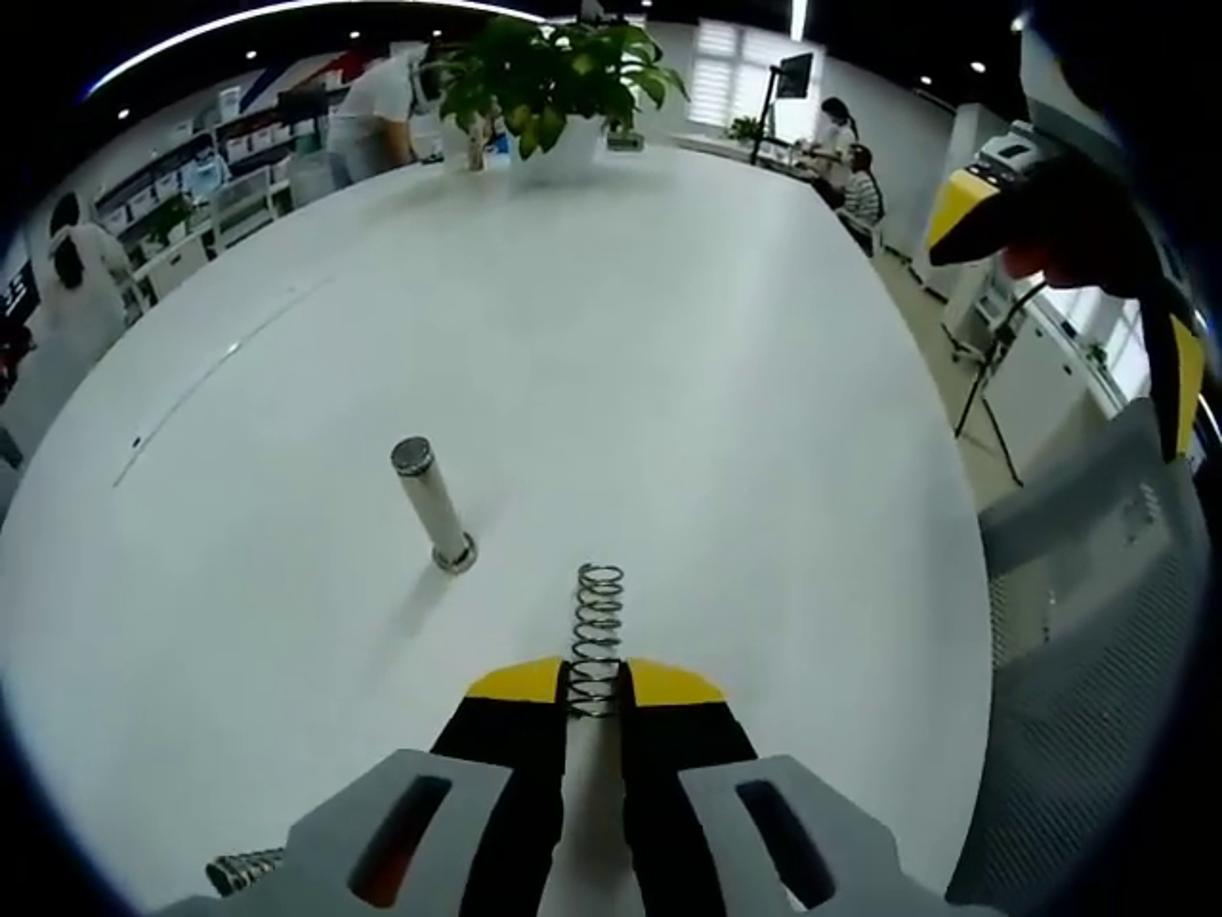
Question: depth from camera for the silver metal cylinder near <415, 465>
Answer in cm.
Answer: 9.8 centimeters.

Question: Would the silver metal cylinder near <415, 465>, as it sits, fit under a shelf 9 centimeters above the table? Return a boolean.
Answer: True

